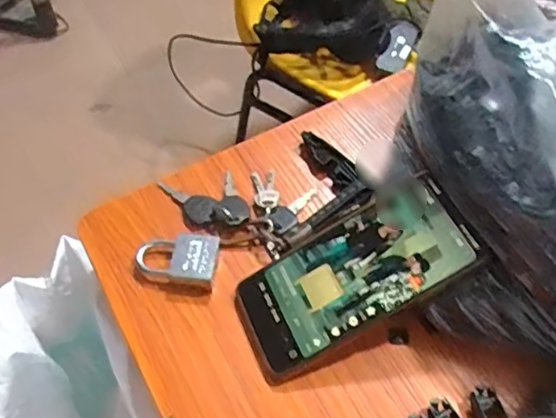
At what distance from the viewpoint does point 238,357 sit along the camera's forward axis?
1.333 ft

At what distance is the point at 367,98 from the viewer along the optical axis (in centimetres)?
54.4

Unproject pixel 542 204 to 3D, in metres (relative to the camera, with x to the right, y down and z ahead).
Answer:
(0.156, -0.003, 0.347)

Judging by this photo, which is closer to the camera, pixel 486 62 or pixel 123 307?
pixel 486 62

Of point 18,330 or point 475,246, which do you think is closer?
point 475,246

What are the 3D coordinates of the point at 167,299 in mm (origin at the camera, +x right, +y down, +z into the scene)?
(-83, 68, 438)

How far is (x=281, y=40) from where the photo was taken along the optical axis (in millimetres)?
913

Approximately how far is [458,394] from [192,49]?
3.209 ft

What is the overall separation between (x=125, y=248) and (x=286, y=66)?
632 mm

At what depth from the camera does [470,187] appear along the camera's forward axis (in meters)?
0.379

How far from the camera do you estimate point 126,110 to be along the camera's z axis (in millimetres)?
1371

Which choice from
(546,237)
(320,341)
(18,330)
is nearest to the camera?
(546,237)

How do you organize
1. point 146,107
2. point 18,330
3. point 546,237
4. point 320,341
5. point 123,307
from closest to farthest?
point 546,237, point 320,341, point 123,307, point 18,330, point 146,107

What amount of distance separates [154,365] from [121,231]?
111 mm

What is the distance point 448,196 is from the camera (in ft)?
1.294

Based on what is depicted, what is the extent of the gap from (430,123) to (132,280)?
0.250 metres

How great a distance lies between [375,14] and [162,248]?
65.9 centimetres

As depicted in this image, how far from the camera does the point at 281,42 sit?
0.912 m

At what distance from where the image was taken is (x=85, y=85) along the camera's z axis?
1.475 meters

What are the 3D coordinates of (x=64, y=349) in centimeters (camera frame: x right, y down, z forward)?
(-21.3, 14.0, 58.4)

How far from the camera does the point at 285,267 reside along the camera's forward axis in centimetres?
42.3

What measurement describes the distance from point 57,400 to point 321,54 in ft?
2.314

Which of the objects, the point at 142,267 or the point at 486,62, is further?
the point at 142,267
